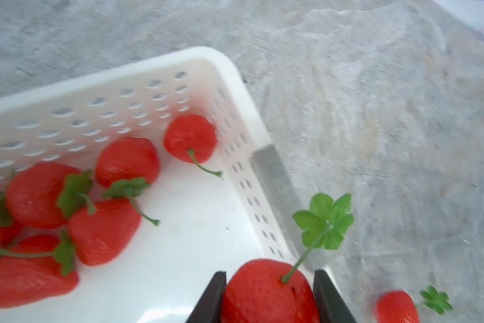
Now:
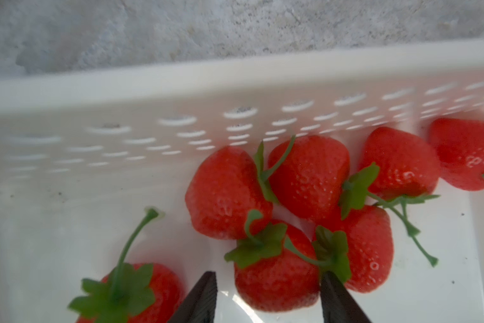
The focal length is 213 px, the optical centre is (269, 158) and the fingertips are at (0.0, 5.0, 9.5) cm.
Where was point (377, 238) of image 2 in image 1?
[98, 223]
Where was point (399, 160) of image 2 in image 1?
[105, 161]
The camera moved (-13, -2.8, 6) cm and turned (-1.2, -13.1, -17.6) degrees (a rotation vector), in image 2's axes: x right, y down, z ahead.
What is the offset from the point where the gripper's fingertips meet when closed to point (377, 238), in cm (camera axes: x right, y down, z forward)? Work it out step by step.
In image 1: (98, 223)
Lens distortion: small
Corrected for the turn = (98, 223) rotated by (1.2, 13.1, 17.6) degrees = (158, 169)
Parallax in x = 158 - 377 = -219 px
Pixels from centre = 158 - 269 = -111 px
Depth = (focal length * move right - pixels from centre * move ahead) / parallax = (213 * (-13) - (-111) * 6) / (-219) = (-2769 - (-666)) / (-219) = -2103 / (-219) = 9.6 cm
Right of the camera ≈ 4.9 cm
Down from the camera ≈ 3.4 cm
From the fingertips = (right, down, depth) - fingertips = (4.9, 3.4, 9.6) - (0.0, 5.0, 9.5) = (4.9, -1.6, 0.1) cm
Between the fingers? maybe
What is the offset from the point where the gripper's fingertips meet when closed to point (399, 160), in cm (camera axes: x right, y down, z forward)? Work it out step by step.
In image 1: (105, 161)
Lens distortion: small
Corrected for the turn = (105, 161) rotated by (1.2, 13.1, 17.6) degrees = (177, 120)
Parallax in x = 177 - 399 = -222 px
Pixels from centre = 177 - 269 = -92 px
Depth = (focal length * move right - pixels from centre * move ahead) / parallax = (213 * (-13) - (-92) * 6) / (-222) = (-2769 - (-552)) / (-222) = -2217 / (-222) = 10.0 cm
Right of the camera = (x - centre x) * depth / focal length = (399 - 269) * 10.0 / 213 = 6.1 cm
Down from the camera = (y - centre y) * depth / focal length = (160 - 158) * 10.0 / 213 = 0.1 cm
From the fingertips = (right, down, depth) - fingertips = (6.1, 0.1, 10.0) - (0.0, 5.0, 9.5) = (6.1, -4.9, 0.5) cm
Between the fingers? no
